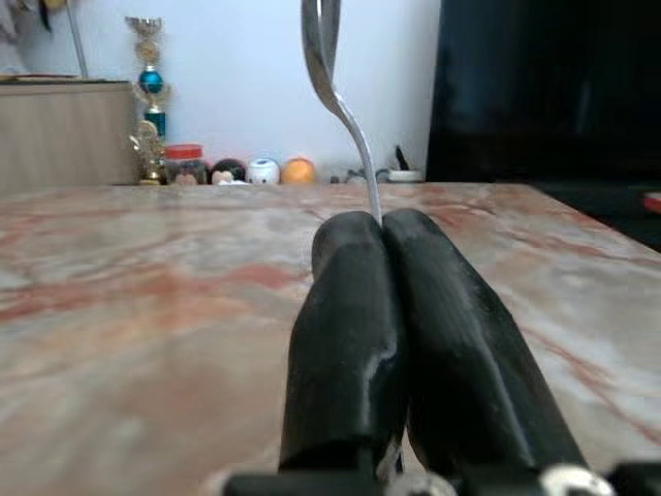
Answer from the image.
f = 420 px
Find a red-lidded jar and give the pixel. (187, 163)
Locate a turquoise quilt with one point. turquoise quilt not found
How far does the camera sit from the spot at (165, 406)? ~23.1 cm
How far off is the spot at (51, 179) from the spot at (20, 69)? ~41.0 cm
